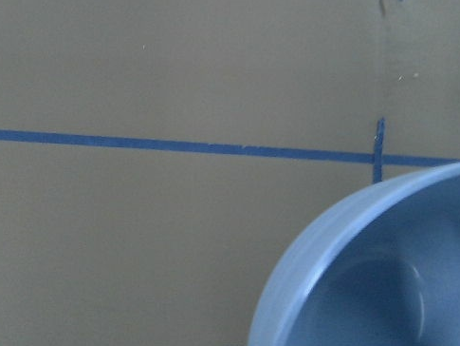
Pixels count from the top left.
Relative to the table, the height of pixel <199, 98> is 0.000 m.
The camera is 0.428 m above the table.
